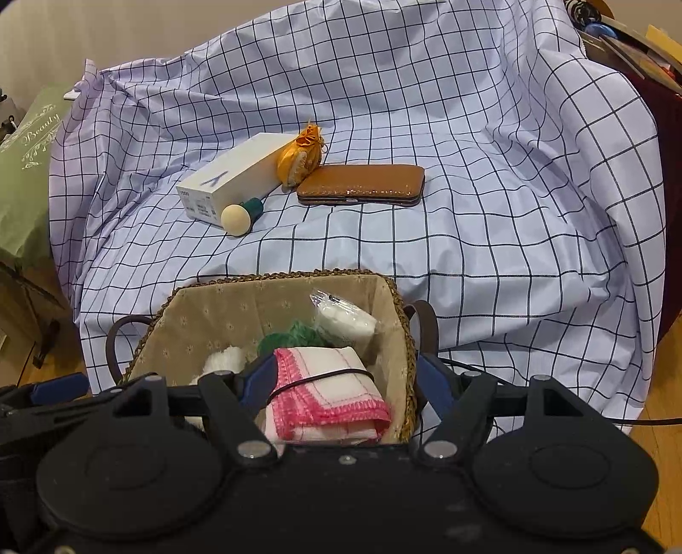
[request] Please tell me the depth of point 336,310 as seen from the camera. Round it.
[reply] Point 336,310 sits about 10 inches away.
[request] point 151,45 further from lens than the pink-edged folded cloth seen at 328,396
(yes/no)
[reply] yes
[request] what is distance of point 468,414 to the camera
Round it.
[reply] That's 3 inches.
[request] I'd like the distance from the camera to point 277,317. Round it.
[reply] Estimated at 12 inches.
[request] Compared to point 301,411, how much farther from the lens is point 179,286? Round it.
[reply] That's about 5 inches.
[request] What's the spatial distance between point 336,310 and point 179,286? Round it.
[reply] 7 inches or so.
